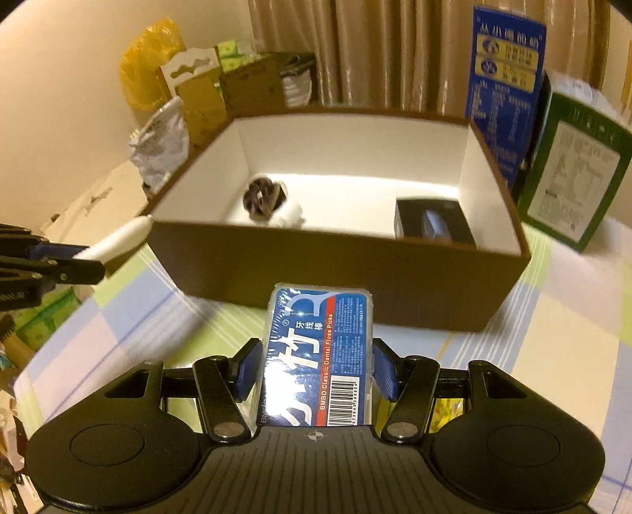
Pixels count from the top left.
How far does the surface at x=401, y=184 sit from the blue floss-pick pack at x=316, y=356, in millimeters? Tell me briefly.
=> 350 mm
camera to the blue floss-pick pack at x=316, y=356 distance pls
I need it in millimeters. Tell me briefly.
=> 118 mm from the camera.
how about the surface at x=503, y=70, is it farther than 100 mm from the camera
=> yes
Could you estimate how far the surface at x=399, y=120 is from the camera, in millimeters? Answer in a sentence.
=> The depth is 334 mm.
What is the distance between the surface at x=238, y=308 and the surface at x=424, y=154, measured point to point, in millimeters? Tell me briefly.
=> About 310 mm, straight-line.
